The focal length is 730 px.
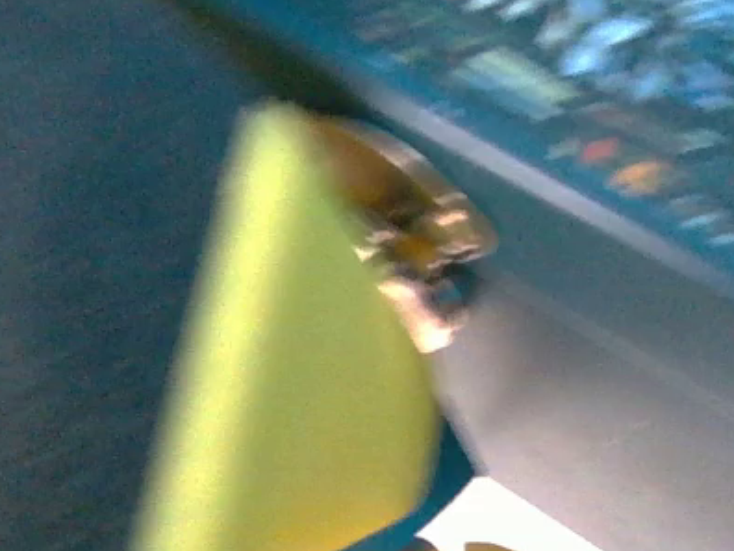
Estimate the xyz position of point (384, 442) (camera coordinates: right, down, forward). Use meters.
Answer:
(0.002, 0.015, 0.065)

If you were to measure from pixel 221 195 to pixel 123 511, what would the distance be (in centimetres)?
2.1

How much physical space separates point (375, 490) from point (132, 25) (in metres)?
0.043

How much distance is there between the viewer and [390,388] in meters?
0.065

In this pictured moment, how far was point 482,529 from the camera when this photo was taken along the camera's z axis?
168 mm

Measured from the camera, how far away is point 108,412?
0.043 meters

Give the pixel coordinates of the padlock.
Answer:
(412, 236)

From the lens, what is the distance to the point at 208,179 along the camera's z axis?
48mm

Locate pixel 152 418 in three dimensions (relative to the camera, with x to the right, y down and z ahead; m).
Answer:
(-0.013, 0.009, 0.045)

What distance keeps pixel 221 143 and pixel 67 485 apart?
23 millimetres

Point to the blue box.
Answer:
(692, 26)

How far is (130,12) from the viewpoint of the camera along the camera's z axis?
48 millimetres

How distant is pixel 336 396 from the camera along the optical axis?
58 mm

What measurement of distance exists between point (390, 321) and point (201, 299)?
0.069 ft

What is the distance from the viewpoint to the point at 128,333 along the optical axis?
0.147 feet

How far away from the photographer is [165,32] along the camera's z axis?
49mm
